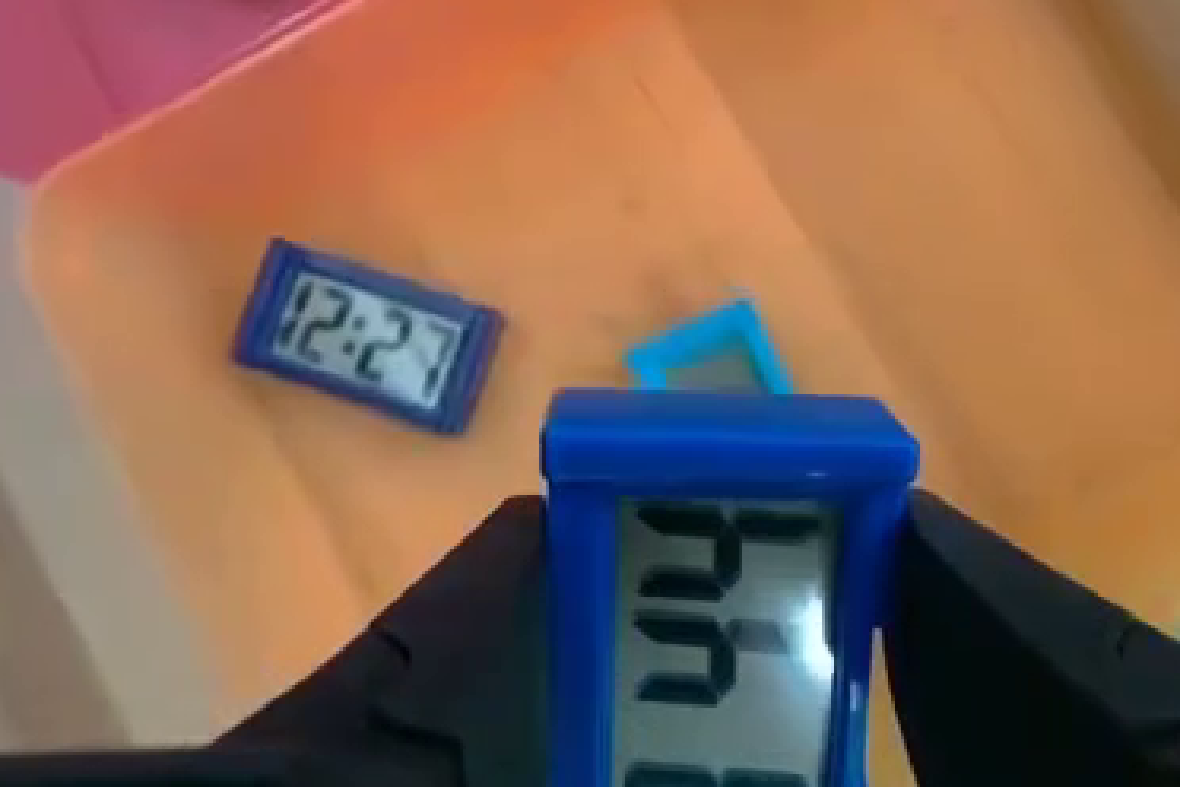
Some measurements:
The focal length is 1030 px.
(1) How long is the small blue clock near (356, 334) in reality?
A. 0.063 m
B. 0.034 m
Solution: A.
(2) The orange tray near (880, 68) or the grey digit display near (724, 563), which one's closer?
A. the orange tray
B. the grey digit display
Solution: B.
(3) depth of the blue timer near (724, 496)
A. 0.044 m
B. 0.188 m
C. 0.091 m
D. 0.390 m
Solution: C.
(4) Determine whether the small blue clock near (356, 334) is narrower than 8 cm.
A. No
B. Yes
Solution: B.
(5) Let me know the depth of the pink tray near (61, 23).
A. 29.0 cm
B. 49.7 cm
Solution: A.
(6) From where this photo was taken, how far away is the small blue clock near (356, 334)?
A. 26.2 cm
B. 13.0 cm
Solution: A.
